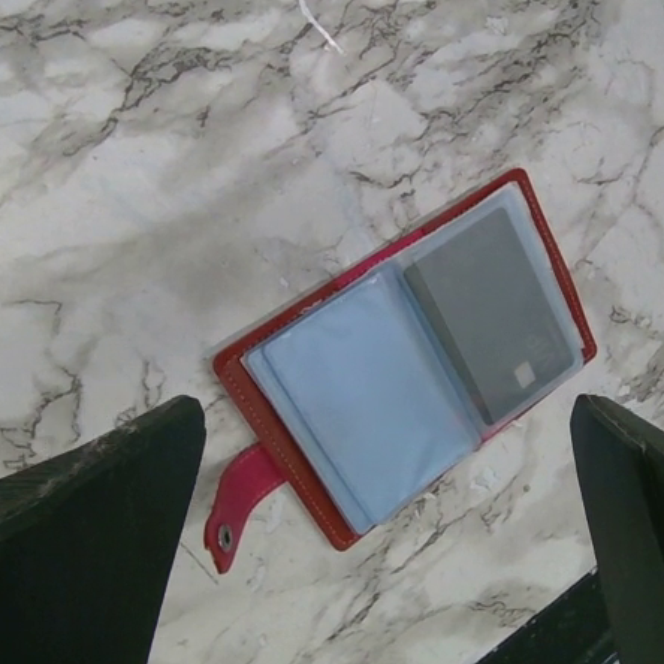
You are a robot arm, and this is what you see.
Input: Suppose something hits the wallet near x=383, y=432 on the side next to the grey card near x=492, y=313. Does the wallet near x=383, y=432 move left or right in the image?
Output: Left.
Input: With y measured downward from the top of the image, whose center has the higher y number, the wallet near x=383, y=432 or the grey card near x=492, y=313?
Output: The wallet.
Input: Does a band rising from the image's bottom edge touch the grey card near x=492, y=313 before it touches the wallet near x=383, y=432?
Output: No.
